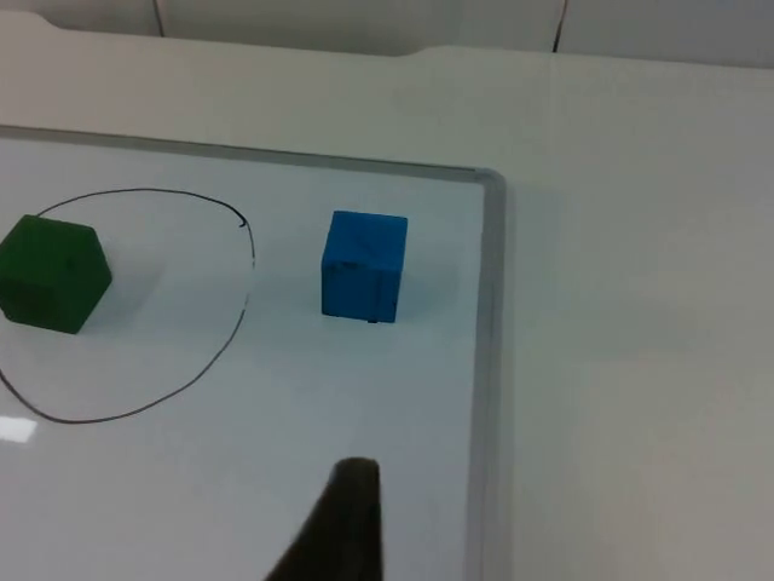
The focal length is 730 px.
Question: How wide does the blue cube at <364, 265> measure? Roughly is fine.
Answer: Roughly 49 millimetres.

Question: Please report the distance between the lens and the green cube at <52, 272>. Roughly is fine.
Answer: Looks like 441 millimetres.

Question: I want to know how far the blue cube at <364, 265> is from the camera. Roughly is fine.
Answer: Close to 451 millimetres.

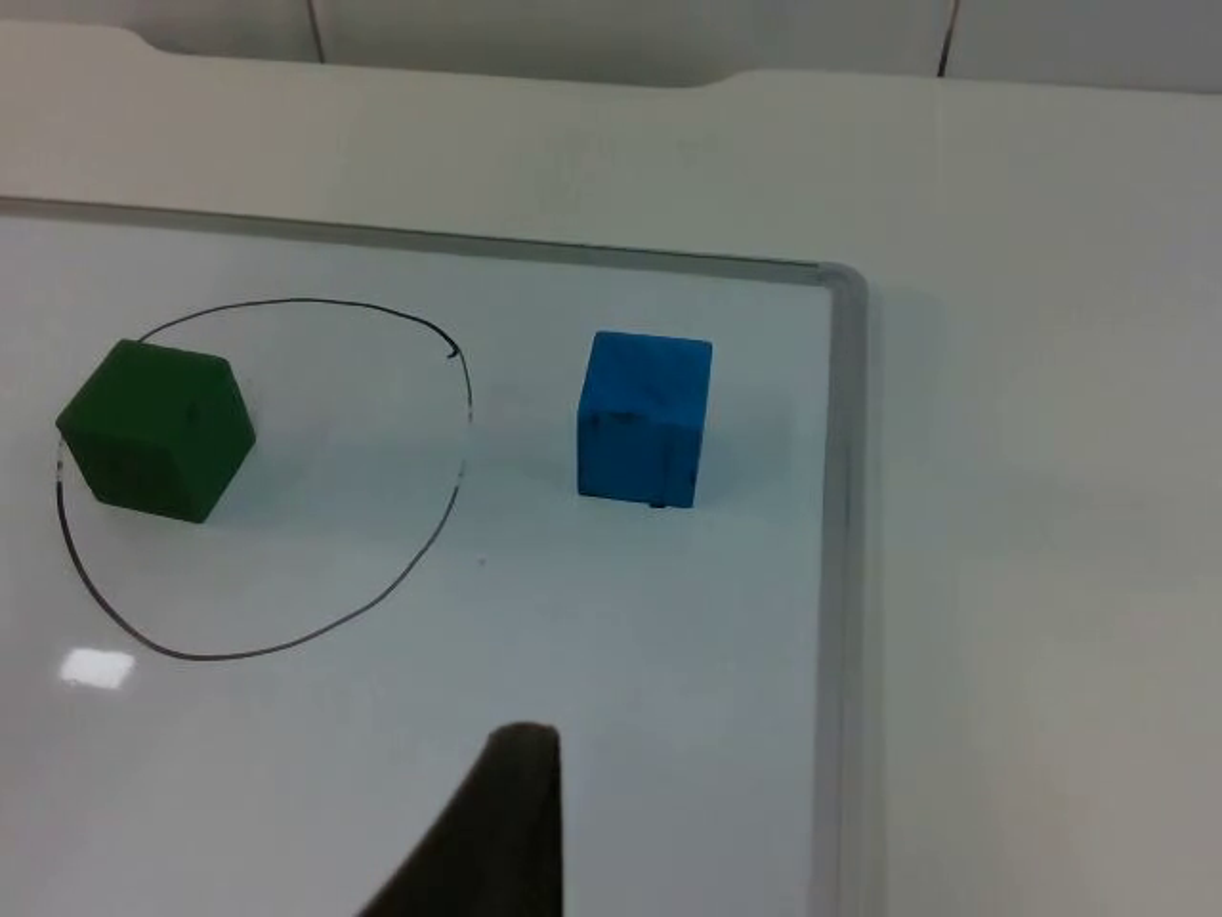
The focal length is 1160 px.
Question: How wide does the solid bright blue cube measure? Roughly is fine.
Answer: Roughly 49 millimetres.

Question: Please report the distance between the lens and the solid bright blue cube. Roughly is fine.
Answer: Looks like 452 millimetres.

